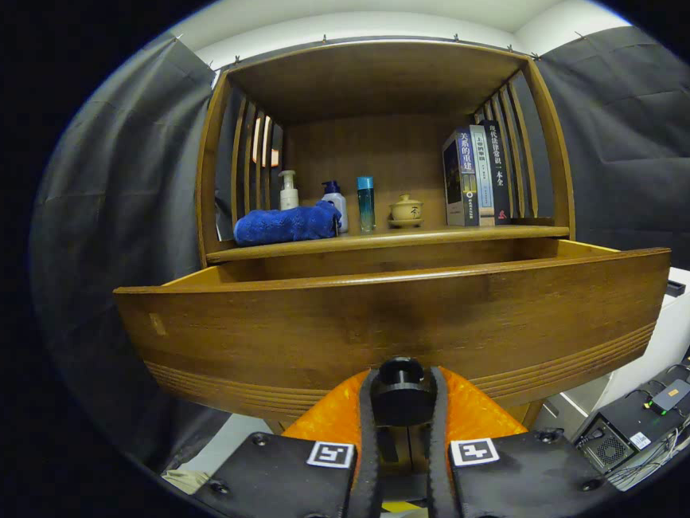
(1) How far is point x=236, y=374 from where the picture was taken?
Solution: about 6.7 inches
(2) How much larger is the depth of point x=598, y=155 than that of point x=392, y=393?
Solution: about 22.8 inches
(3) From where the camera stands, is point x=606, y=235 or point x=205, y=238 closer?
Solution: point x=205, y=238
